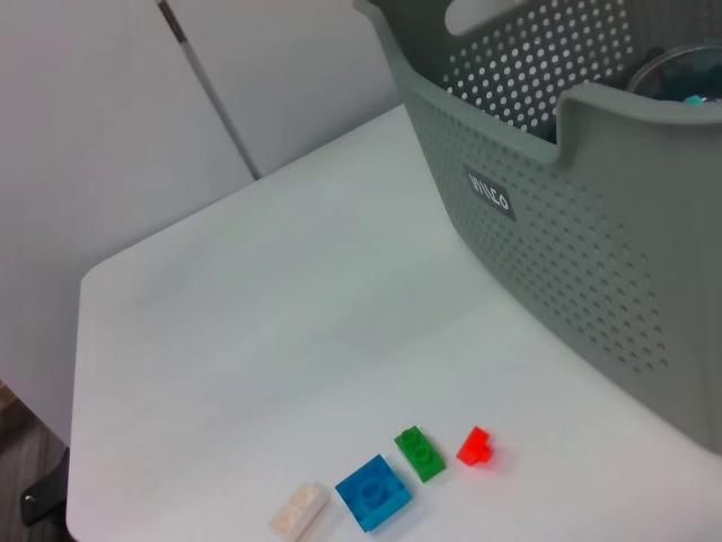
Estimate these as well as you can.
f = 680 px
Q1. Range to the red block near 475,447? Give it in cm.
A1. Approximately 36.9 centimetres.

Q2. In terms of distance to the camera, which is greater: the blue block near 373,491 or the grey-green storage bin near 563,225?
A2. The blue block.

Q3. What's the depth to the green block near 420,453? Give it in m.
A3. Approximately 0.384 metres.

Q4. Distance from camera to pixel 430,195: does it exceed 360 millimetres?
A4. Yes.

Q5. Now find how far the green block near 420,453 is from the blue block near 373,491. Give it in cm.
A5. Approximately 3.3 centimetres.

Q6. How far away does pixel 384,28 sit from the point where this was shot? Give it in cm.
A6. Approximately 42.9 centimetres.

